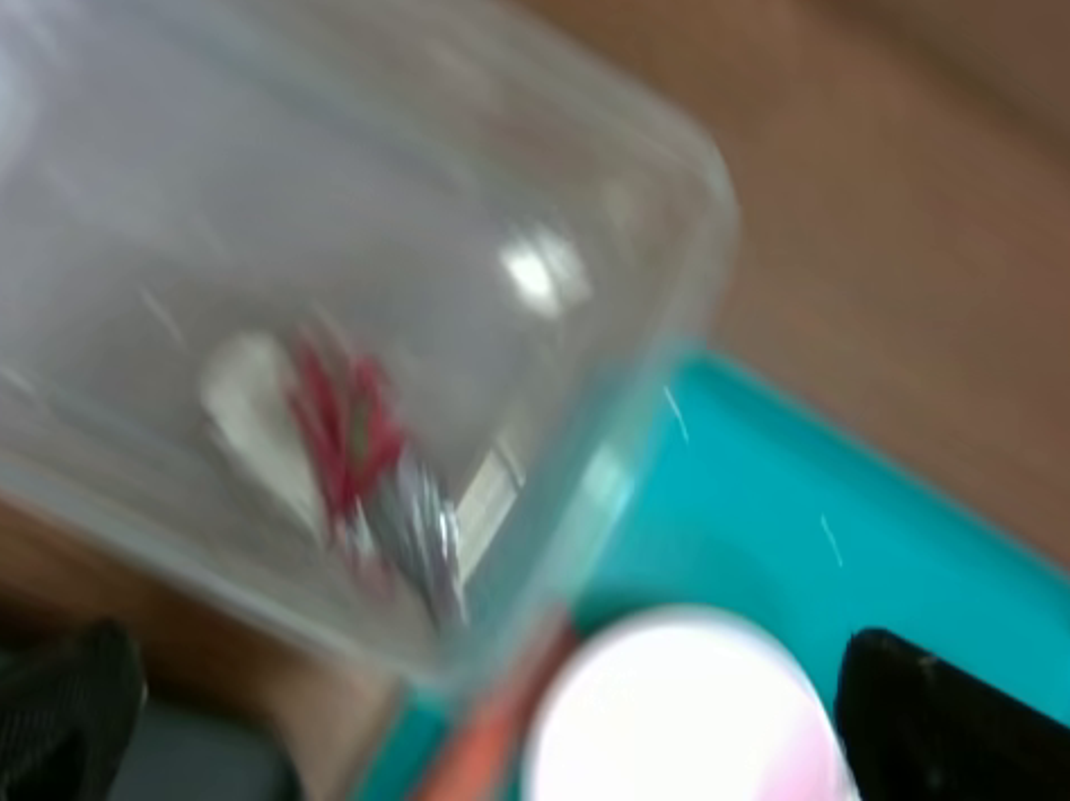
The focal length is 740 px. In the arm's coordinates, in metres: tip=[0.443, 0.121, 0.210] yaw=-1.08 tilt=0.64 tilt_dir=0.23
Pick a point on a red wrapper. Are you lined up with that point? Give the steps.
Red wrapper: pixel (341, 418)
Where the gripper would land if lowered straight down: (392, 560)
Error right in the picture ~ -0.022 m
Error up in the picture ~ 0.056 m
Picture right, in the arm's axes = (cos(yaw), sin(yaw)) = (cos(-1.08), sin(-1.08)) = (0.471, -0.882)
Picture up, in the arm's axes = (-sin(yaw), cos(yaw)) = (0.882, 0.471)
Move = error right * picture right + error up * picture up = -0.022 * (0.471, -0.882) + 0.056 * (0.882, 0.471) = (0.039, 0.046) m
New position = tip + move = (0.443, 0.121) + (0.039, 0.046) = (0.482, 0.167) m
Distance to move = sqrt(0.039**2 + 0.046**2) = 0.060 m
Lined up (within 0.02 m)? 0.060 >= 0.02, so no
